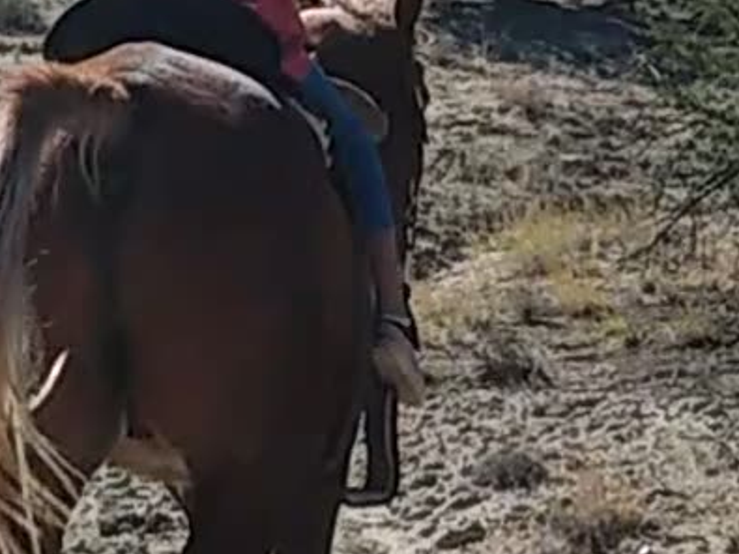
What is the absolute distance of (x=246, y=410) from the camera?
424 centimetres

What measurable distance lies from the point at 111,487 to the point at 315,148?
4.48m

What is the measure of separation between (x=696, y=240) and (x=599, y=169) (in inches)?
181

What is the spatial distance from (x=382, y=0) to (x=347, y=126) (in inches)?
54.4

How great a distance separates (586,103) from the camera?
67.7 ft

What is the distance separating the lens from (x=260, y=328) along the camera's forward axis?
4.23 metres

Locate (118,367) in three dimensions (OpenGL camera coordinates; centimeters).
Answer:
(-43, -16, -419)

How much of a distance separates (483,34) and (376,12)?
18.2m

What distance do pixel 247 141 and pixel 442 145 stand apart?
43.7ft

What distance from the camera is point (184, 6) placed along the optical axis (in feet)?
15.9

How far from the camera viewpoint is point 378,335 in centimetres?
503

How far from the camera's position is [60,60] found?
4790 millimetres

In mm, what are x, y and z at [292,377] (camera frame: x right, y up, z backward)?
(-136, -177, -4310)

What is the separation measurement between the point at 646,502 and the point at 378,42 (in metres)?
2.47

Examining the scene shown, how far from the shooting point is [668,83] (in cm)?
1212

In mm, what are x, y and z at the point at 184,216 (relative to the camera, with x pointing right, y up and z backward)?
(-318, 104, -4154)

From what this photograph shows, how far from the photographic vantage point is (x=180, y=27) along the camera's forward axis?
4.82m

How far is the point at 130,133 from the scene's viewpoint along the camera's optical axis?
4182mm
